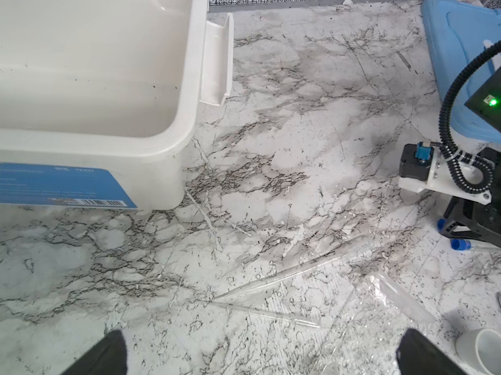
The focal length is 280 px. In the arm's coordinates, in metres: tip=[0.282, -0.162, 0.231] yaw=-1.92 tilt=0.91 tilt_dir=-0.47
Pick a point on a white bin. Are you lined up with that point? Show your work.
White bin: at (42, 55)
Spot straight below the gripper: (224, 333)
Error right in the image ≈ -0.257 m
Error up in the image ≈ 0.310 m
Image right, in the arm's axes = (cos(yaw), sin(yaw)) = (cos(-1.92), sin(-1.92)) = (-0.342, -0.940)
Image up, in the arm's axes = (-sin(yaw), cos(yaw)) = (0.940, -0.342)
Move = error right · image right + error up · image up = -0.257 · (-0.342, -0.940) + 0.310 · (0.940, -0.342) = (0.379, 0.136) m
Target = tip + move = (0.282, -0.162) + (0.379, 0.136) = (0.661, -0.026) m
Distance to move = √(0.379² + 0.136²) = 0.403 m
Lined up (within 0.02 m)? 0.403 ≥ 0.02, so no
